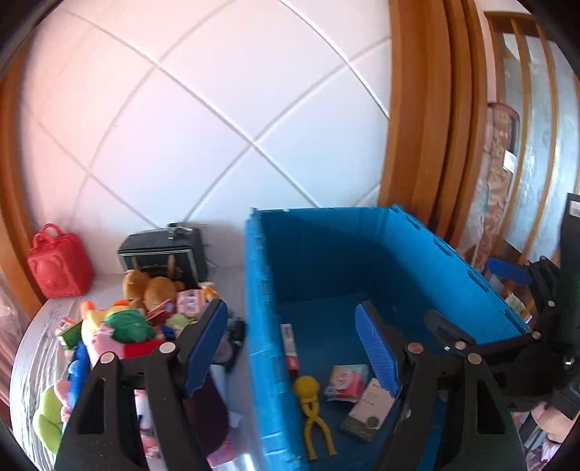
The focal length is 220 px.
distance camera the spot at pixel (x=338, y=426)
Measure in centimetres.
33.5
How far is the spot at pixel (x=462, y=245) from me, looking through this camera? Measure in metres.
0.851
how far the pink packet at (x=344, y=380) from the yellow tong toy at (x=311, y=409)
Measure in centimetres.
9.4
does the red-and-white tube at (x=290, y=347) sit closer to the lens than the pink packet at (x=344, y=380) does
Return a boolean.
False
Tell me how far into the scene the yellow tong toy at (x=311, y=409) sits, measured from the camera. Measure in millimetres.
358
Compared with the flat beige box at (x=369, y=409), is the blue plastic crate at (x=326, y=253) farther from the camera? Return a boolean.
True
